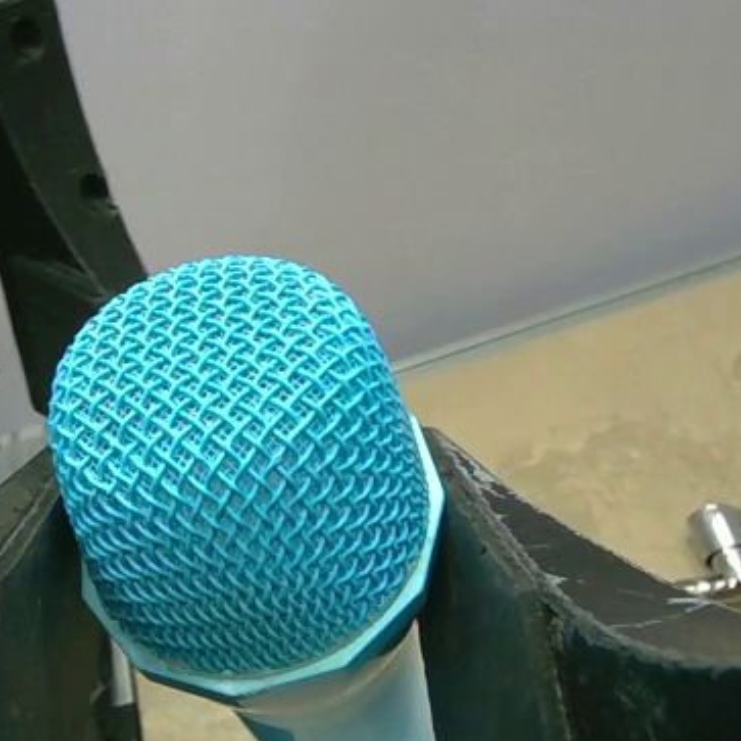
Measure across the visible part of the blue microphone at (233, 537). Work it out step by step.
Physical size ~ 4.2 cm
Edge pixels: (79, 538), (436, 536)
Size in the image = sqrt((436 - 79)**2 + (538 - 536)**2) = 357 px
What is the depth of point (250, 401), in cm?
9.2
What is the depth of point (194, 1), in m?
0.561
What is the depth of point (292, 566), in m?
0.094
